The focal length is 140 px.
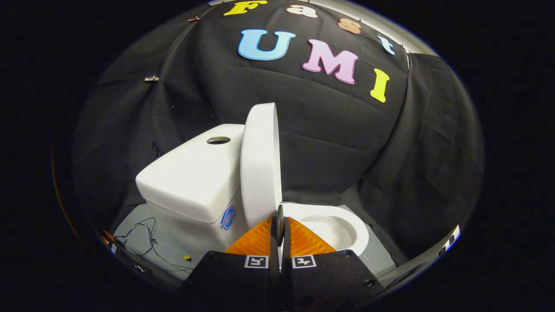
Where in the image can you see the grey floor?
(173, 247)

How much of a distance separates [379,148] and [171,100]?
158.8cm

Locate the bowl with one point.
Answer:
(334, 225)

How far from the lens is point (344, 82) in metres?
0.691

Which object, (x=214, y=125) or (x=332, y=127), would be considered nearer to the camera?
(x=214, y=125)

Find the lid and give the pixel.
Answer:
(260,164)

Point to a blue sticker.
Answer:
(228, 218)

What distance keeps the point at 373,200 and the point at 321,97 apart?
106.8cm

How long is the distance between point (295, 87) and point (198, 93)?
0.564m

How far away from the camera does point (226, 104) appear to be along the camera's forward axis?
2.269ft

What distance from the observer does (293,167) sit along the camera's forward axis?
96.6 cm

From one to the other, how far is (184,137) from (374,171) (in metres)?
1.525

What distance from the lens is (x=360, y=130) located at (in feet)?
2.849

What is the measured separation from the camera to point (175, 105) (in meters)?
0.636

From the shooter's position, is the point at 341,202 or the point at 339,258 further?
the point at 341,202

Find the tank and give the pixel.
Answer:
(190, 178)

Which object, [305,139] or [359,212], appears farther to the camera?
[359,212]

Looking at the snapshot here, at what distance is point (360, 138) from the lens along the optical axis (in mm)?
905

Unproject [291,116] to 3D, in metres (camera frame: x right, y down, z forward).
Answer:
(0.062, -0.297, 0.778)

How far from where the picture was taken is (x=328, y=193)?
1164 mm

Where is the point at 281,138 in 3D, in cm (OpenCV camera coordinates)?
(0.2, -16.1, 84.1)

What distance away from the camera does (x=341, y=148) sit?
926 millimetres
